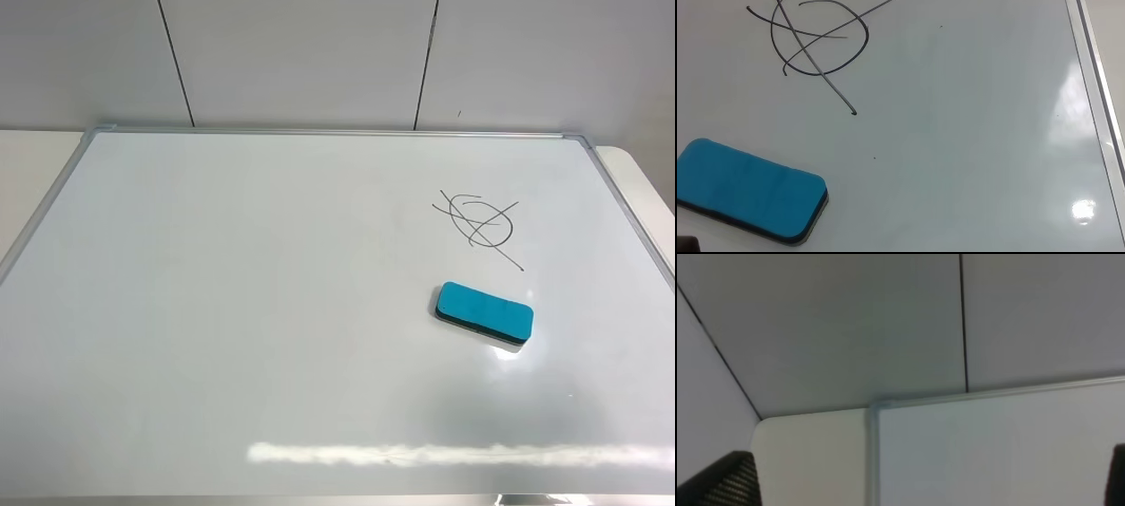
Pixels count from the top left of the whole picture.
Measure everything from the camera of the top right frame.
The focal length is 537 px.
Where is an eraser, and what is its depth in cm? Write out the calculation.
Position in the image: (746, 190)
Opposite edges: (732, 225), (757, 157)
Span in the image = √((757 - 732)² + (225 - 157)²) = 72 px
Physical span ≈ 5.1 cm
Distance from the camera = focal length × physical span / span in the image = 537 × 5.1 / 72 = 38.0 cm
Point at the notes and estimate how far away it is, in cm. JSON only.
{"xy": [818, 43], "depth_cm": 48.2}
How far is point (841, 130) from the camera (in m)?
0.44
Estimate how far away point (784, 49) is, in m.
0.48
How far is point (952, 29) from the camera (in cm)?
49.9
